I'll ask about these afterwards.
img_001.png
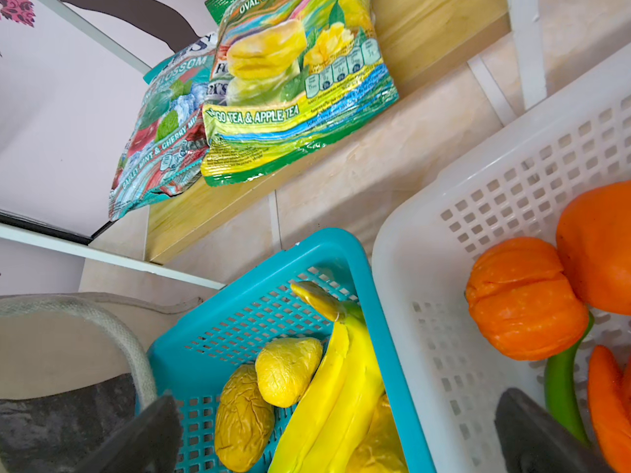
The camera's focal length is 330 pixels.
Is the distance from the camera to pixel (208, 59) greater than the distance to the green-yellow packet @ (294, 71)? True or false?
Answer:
True
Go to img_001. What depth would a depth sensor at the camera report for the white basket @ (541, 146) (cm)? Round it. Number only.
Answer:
17
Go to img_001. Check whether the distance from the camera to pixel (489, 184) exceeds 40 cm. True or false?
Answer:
False
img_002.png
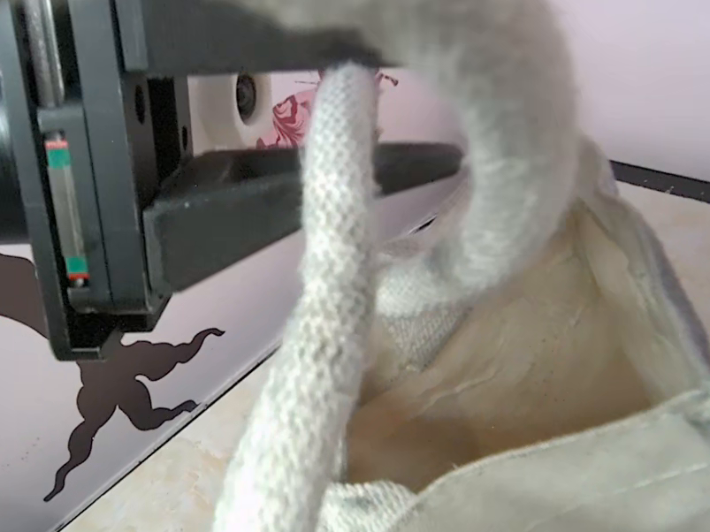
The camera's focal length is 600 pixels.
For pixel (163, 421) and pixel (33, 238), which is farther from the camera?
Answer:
pixel (163, 421)
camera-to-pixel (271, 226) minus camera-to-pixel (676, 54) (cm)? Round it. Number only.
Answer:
-44
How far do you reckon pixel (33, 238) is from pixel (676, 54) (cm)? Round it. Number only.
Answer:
59
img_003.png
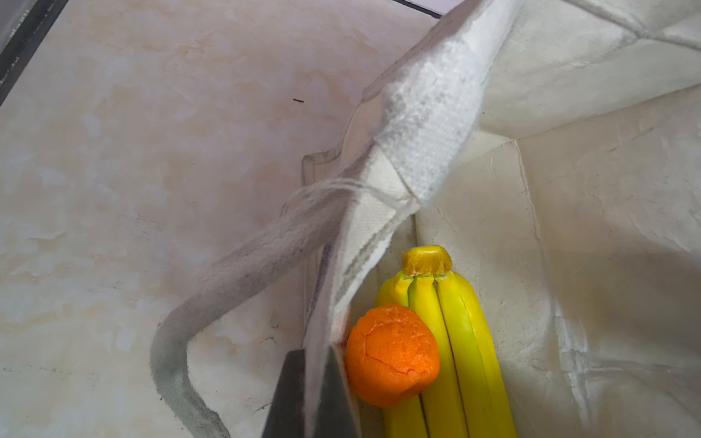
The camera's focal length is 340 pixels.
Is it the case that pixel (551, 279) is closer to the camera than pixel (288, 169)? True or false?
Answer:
True
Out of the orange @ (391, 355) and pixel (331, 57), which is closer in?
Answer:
orange @ (391, 355)
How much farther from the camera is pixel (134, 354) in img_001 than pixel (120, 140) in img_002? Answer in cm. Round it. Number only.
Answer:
20
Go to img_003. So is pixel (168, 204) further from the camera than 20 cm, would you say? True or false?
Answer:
True
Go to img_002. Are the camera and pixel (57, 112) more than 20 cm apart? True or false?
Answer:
False
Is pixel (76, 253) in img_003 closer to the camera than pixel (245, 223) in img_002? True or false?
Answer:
False
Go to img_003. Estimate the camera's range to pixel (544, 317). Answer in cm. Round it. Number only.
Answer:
31
